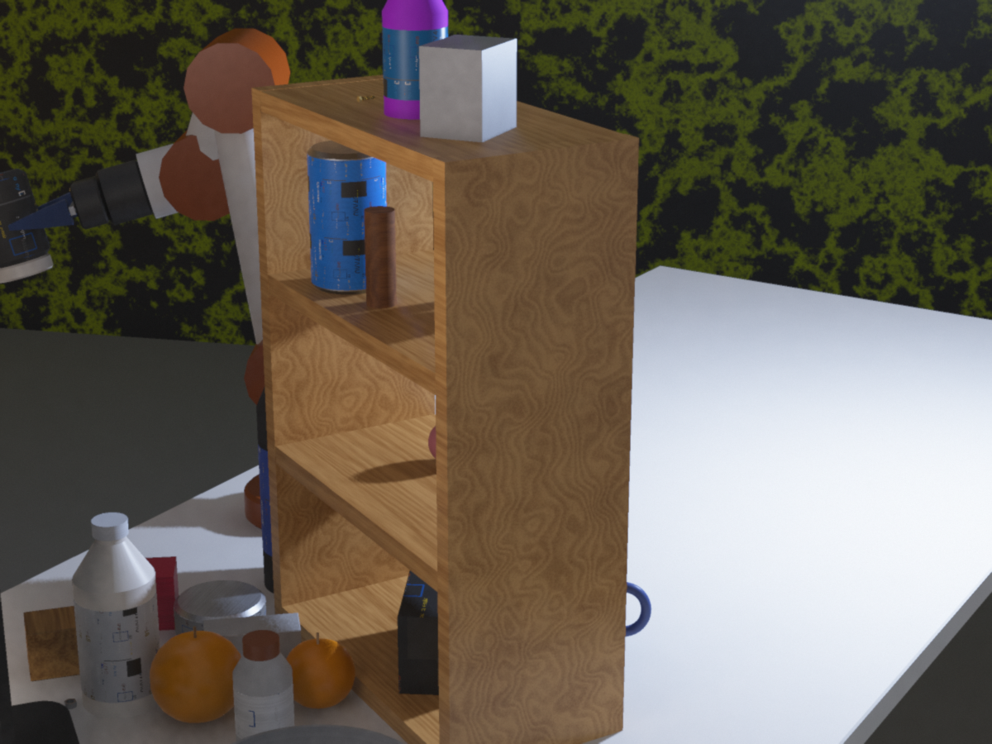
Prompt: Which is the closer of the two, the jar near [20, 244] or the can near [341, 214]?
Response: can

Prompt: Which is the closer of the two, the bottle near [262, 686] or the surface at [405, 394]?
Response: bottle near [262, 686]

Prompt: Which is the closer of the two, the surface at [183, 636] or the surface at [60, 559]?
Response: surface at [183, 636]

Prompt: Along the viewing direction, how far away is the surface at [431, 360]? [feet] Leave out the unit.
Response: 4.5

Prompt: Need depth of the surface at [116, 585] from the camera. [feet] Leave out the unit.
Response: 4.9

Prompt: Estimate how far from the lens the surface at [348, 736] is. [feet] Leave out the unit.
Response: 4.6

Prompt: what depth is the surface at [515, 643] at
[feet] Leave out the unit.
Response: 4.7

